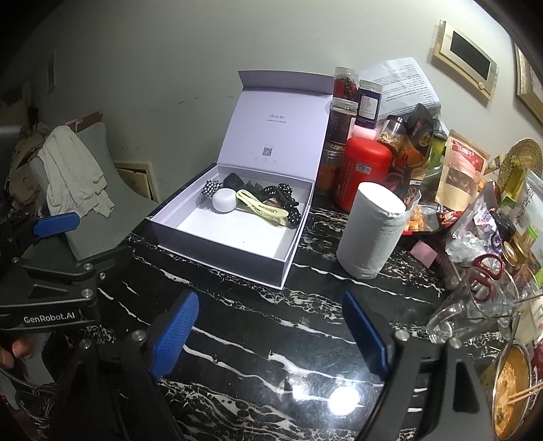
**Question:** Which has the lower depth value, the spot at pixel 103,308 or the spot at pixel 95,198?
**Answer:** The spot at pixel 103,308.

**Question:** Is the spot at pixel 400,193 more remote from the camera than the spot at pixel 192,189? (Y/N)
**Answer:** N.

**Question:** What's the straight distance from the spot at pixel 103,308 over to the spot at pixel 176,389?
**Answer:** 16.8 cm.

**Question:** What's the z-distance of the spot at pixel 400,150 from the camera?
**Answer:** 35.0 cm.

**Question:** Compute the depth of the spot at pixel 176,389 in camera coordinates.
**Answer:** 16.9 cm.

